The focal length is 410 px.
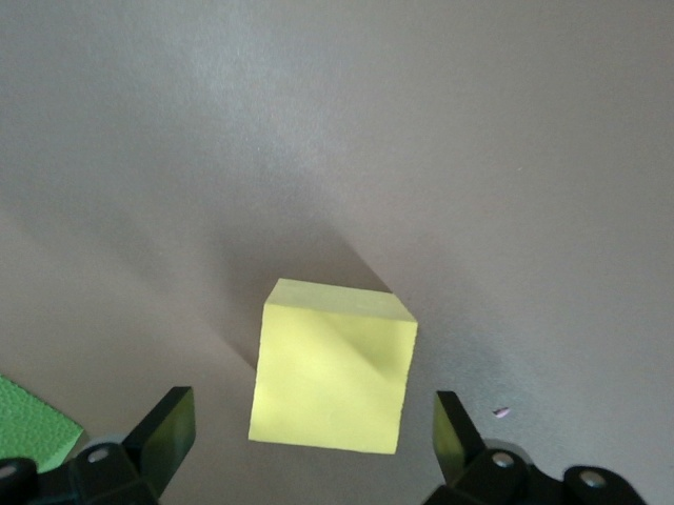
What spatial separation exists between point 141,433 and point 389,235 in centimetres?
14.9

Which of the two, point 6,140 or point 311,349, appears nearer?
point 311,349

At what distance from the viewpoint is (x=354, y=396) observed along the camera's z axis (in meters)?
0.171

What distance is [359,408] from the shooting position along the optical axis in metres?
0.172

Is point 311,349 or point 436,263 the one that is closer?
point 311,349

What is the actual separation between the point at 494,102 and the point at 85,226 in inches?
9.00

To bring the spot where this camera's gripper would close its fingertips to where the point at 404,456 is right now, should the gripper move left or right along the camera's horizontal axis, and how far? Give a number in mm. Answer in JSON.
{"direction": "right", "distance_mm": 48}

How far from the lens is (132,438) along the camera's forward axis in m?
0.116

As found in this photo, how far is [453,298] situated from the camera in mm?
228

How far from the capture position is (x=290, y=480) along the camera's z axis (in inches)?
9.39

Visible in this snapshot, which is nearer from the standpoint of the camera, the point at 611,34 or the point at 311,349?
the point at 311,349

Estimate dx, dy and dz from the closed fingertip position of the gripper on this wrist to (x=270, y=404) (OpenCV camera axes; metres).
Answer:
(-0.019, -0.001, 0.006)

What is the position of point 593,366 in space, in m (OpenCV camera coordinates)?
(0.147, 0.064, 0.236)

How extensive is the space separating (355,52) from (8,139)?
186 mm

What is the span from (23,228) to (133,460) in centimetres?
16.9

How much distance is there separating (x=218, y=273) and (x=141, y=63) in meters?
0.115

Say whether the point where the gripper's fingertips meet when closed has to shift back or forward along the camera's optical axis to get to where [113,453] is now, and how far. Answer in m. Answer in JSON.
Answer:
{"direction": "back", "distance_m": 0.059}

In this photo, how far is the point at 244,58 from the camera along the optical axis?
21.0cm

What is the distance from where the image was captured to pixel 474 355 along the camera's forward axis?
23.3 centimetres

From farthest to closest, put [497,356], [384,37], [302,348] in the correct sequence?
[497,356]
[384,37]
[302,348]

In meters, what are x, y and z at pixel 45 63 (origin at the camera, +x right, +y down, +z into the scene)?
(-0.151, -0.099, 0.207)

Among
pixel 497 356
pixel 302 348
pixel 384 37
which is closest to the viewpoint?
pixel 302 348

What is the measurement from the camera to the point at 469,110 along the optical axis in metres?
0.217

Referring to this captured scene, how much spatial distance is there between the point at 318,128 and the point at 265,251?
71 millimetres

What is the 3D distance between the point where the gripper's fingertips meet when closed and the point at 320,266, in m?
0.083

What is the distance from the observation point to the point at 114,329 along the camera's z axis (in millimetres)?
225

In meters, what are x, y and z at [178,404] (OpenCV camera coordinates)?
(-0.054, 0.050, 0.136)
